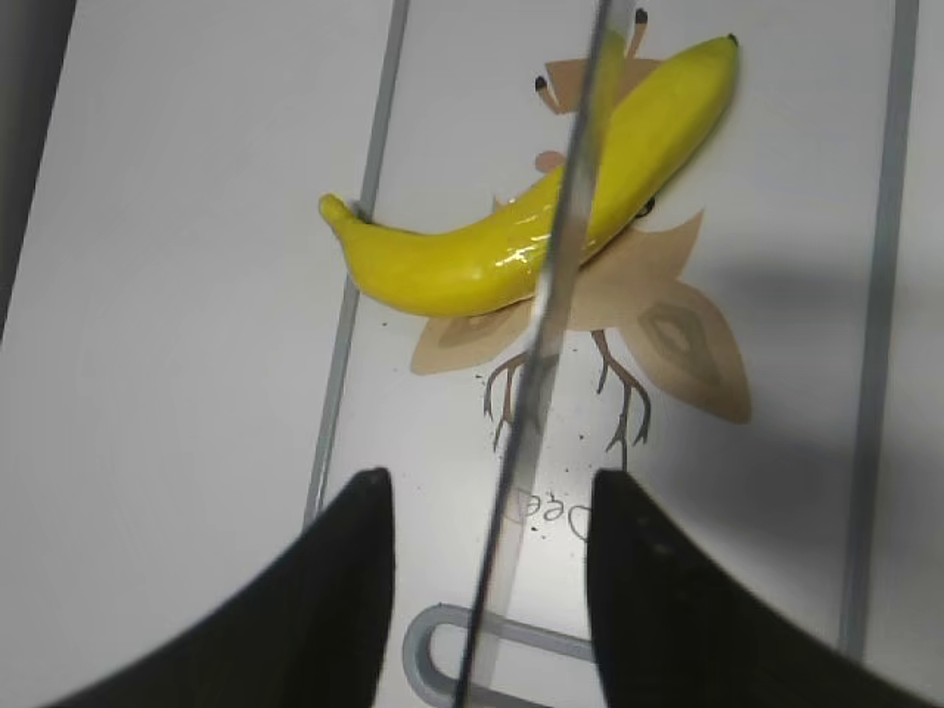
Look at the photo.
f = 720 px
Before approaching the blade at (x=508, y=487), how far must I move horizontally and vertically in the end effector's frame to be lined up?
Move 0.01 m to the right and 0.09 m down.
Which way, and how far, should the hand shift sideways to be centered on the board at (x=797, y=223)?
0.12 m to the right, roughly.
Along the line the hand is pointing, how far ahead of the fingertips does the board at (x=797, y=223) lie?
Approx. 0.17 m.
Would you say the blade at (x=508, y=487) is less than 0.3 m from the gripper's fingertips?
Yes.
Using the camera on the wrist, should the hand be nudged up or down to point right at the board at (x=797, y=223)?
Move the hand up.
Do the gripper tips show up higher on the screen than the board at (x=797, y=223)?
No.
